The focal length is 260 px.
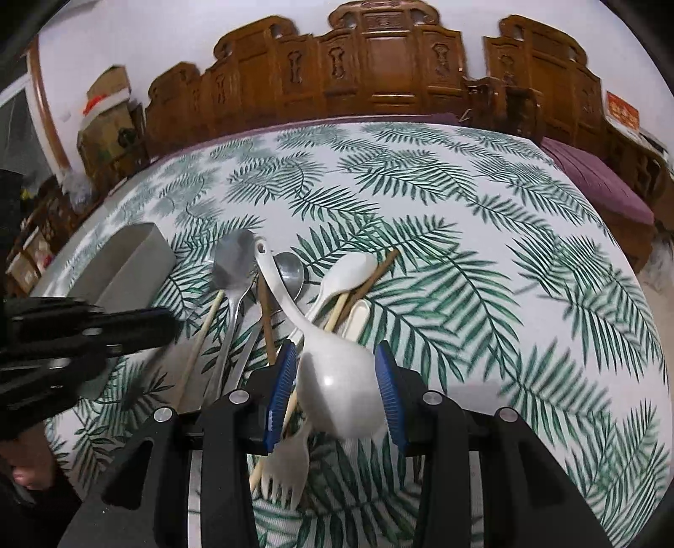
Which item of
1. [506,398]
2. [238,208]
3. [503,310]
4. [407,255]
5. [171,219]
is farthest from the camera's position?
[171,219]

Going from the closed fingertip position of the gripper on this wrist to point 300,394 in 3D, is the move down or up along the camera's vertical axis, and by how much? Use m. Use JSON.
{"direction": "down", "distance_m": 0.024}

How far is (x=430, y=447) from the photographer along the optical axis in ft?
0.188

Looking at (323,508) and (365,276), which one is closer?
(323,508)

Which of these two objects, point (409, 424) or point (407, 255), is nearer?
point (409, 424)

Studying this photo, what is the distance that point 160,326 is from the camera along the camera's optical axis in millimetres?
111

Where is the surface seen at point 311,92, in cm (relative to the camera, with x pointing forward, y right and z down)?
(101.6, -11.8, -94.0)

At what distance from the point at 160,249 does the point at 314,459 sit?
0.255 m

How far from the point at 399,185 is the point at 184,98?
1.743 m

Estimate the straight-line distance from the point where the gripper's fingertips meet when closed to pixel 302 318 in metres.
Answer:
0.051

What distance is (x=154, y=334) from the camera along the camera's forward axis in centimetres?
10.7

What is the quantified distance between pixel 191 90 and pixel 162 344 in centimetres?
181.0

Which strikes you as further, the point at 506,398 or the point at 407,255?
the point at 407,255

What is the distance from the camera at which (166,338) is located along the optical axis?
114 mm

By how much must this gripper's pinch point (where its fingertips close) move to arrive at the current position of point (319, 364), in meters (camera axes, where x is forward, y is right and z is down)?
(0.007, -0.010, 0.007)

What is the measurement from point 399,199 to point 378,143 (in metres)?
0.214

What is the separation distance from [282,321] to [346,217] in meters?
0.136

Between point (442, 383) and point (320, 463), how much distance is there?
87 mm

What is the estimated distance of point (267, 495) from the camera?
0.108 m

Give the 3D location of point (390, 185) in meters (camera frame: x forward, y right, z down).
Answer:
(0.304, 0.069, -0.124)

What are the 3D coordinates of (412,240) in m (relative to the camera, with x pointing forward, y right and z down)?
(0.230, 0.071, -0.040)

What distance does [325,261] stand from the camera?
0.228 metres

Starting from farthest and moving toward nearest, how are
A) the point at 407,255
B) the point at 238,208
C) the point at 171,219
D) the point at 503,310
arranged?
1. the point at 171,219
2. the point at 238,208
3. the point at 407,255
4. the point at 503,310

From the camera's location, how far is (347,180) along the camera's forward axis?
0.327 metres

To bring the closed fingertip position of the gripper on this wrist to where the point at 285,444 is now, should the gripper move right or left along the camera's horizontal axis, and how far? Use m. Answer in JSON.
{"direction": "left", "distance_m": 0.027}

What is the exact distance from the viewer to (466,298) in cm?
17.9

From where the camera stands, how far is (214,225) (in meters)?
0.307
